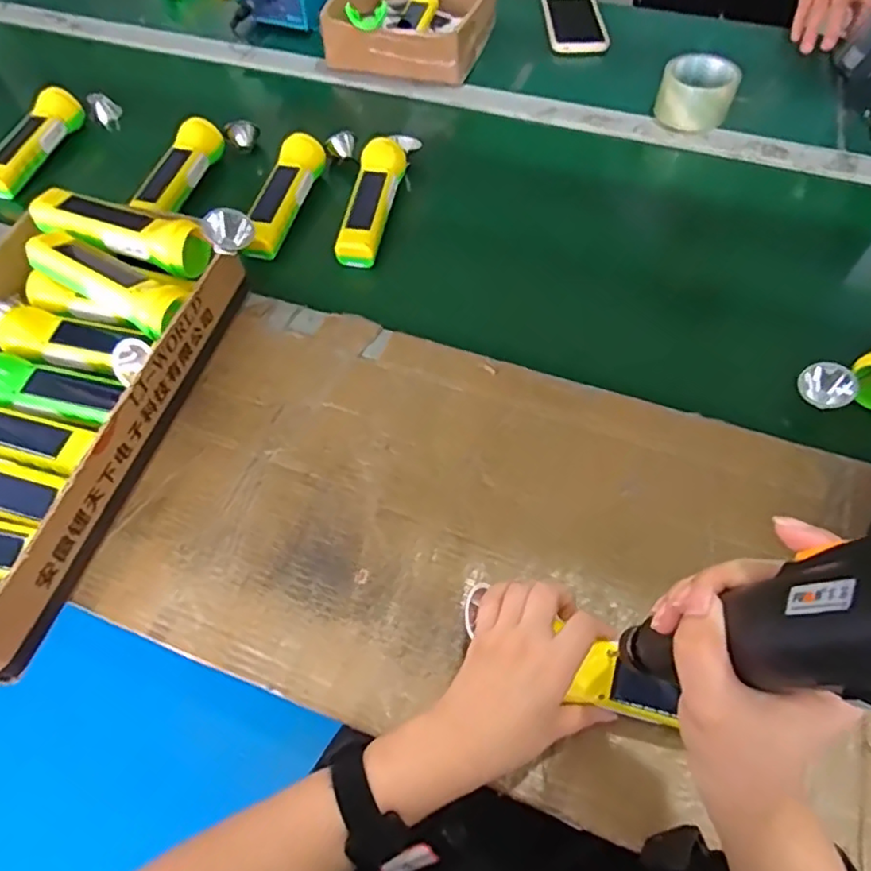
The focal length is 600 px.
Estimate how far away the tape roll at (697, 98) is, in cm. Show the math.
Endpoints: (657, 91), (737, 91)
Physical size ≈ 10.1 cm
Apparent size = 737 - 657 = 80 px
Depth = focal length * physical size / apparent size = 600 * 10.1 / 80 = 75.8 cm
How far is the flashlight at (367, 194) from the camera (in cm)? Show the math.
Endpoints: (391, 138), (347, 267)
Physical size ≈ 15.3 cm
Apparent size = sqrt((391 - 347)^2 + (267 - 138)^2) = 136 px
Depth = focal length * physical size / apparent size = 600 * 15.3 / 136 = 67.5 cm
